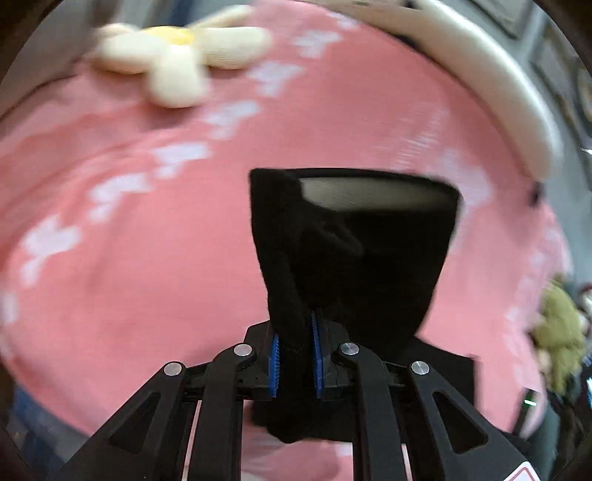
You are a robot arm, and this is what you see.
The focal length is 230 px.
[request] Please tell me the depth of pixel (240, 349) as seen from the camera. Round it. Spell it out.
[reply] eight centimetres
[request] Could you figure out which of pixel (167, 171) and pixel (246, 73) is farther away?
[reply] pixel (246, 73)
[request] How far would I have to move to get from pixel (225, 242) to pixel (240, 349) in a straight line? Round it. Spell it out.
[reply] twenty-four centimetres
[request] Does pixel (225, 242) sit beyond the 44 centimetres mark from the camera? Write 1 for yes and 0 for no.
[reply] 0
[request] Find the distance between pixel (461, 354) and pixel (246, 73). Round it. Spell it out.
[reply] eighty centimetres
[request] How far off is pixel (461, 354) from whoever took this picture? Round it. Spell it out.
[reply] thirty-seven centimetres
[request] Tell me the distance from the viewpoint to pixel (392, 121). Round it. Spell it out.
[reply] forty-four centimetres
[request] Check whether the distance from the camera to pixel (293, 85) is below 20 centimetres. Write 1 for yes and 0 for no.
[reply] 0
